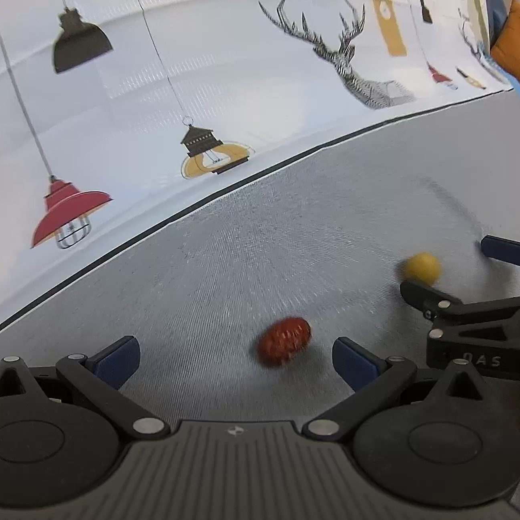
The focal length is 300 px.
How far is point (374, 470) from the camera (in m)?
0.043
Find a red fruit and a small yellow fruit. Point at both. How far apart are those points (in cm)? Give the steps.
Red fruit: at (287, 336), depth ≈ 15.8 cm
Small yellow fruit: at (423, 266), depth ≈ 17.7 cm
Gap in the image plane ≈ 10.8 cm
Depth gap = 17.7 - 15.8 = 1.9 cm
Total distance = √(gap in the image plane² + depth gap²) = √(10.8² + 1.9²) = 11.0 cm
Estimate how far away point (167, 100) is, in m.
0.246
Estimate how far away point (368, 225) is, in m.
0.208
